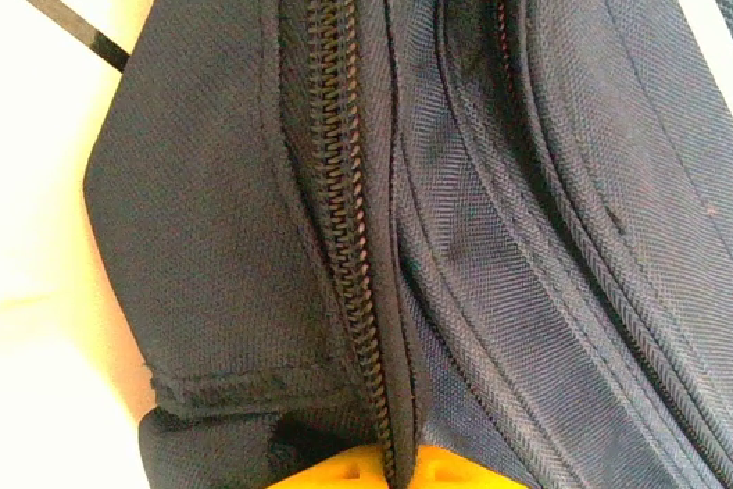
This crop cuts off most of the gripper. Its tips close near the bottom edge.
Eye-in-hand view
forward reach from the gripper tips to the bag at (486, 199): 0.030 meters
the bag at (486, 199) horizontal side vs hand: right
